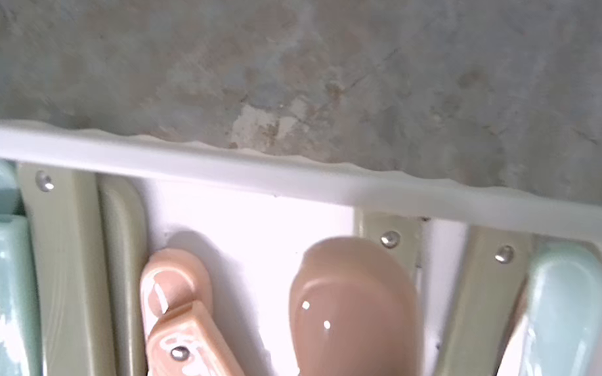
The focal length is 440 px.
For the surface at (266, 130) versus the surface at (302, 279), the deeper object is the surface at (266, 130).
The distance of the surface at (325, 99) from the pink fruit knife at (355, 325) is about 8cm.
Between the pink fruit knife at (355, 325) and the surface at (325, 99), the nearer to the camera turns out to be the pink fruit knife at (355, 325).
